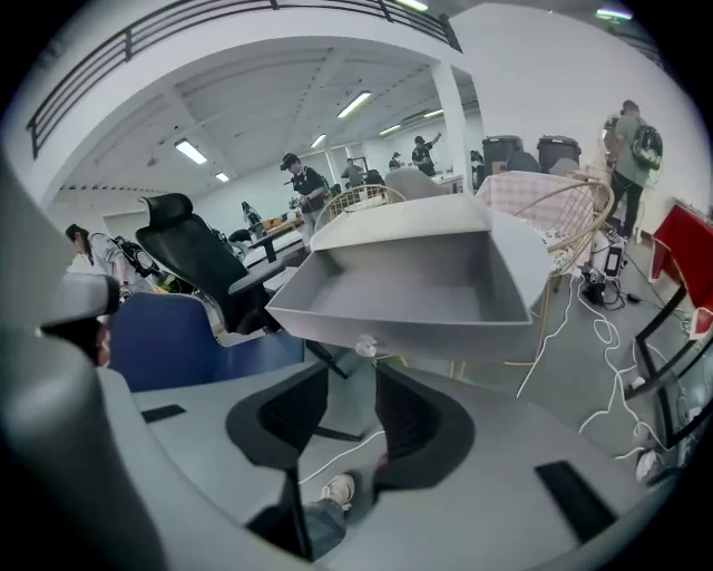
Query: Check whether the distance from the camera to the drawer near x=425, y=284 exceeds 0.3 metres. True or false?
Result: False
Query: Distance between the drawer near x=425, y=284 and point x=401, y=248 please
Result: 0.056 metres
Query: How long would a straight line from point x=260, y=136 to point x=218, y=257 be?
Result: 4.253 metres
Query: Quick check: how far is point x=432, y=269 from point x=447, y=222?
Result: 0.063 metres
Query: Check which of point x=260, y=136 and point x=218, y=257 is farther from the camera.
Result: Point x=260, y=136
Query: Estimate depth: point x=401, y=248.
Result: 0.212 metres
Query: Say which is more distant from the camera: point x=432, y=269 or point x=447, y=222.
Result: Point x=432, y=269
